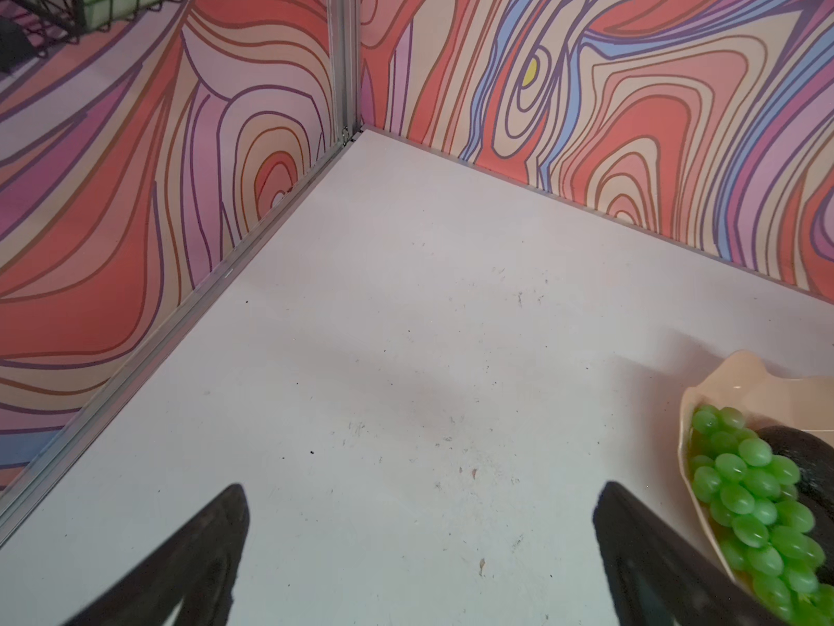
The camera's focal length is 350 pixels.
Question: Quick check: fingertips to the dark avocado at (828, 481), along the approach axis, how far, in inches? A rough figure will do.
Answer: Still 5 in.

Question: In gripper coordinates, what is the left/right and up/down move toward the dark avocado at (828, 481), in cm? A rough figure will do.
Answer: Move 35 cm right and 17 cm down.

